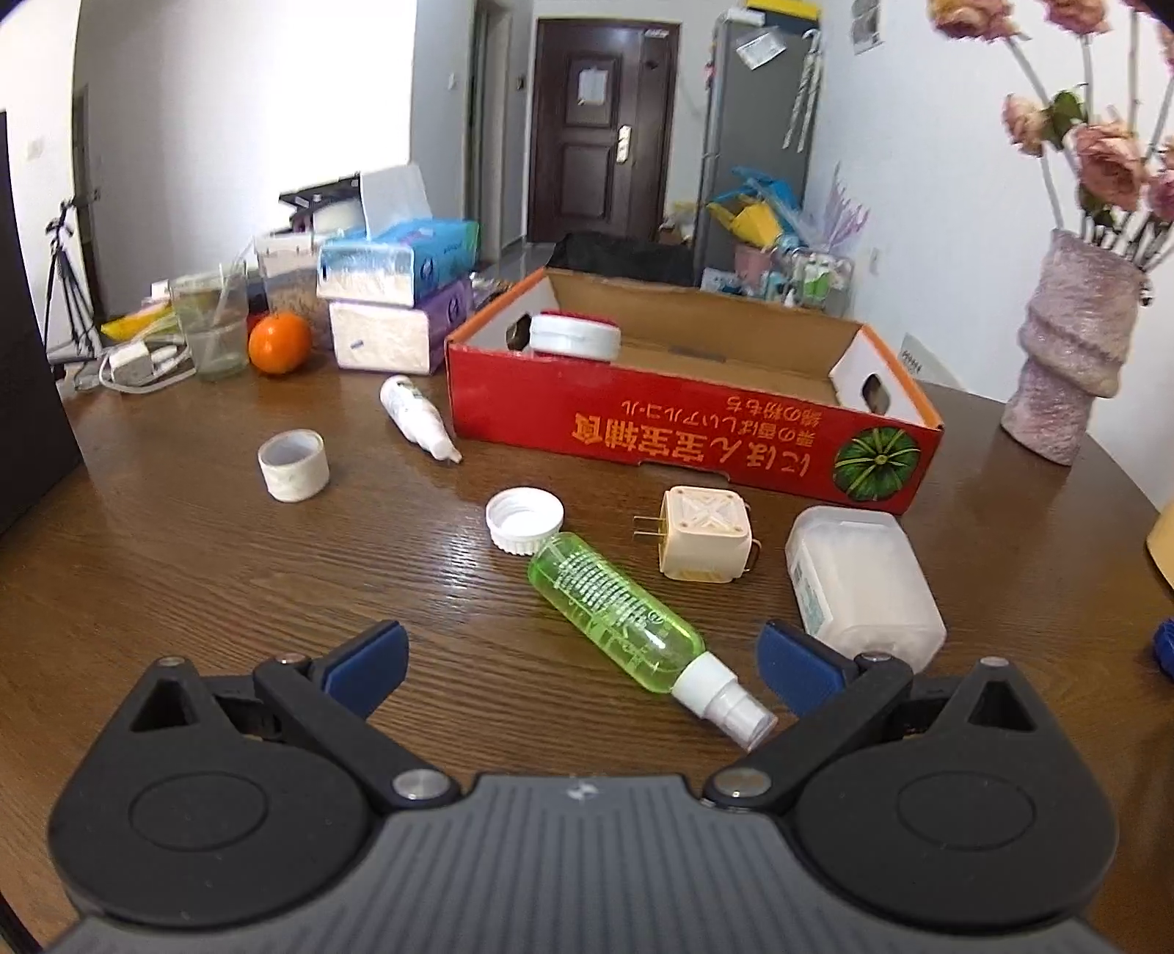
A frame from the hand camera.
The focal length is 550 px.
Sweeping the cream plug adapter away from the white spray bottle seen at 418,417 means moving it which way in the image, right or left?
A: right
B: left
A
If the tape roll were slid sideways to the farther side edge of the photo, which edge would it reach, right or left?
A: left
B: right
B
After rotating the image 180 degrees, does the white cap seen at 524,519 appear to the left of the tape roll?
A: yes
B: no
A
Which way, left or right in the camera's view, would the white spray bottle seen at 418,417 move if kicked on the side turned toward the green spray bottle seen at 623,610?
A: right
B: left
B
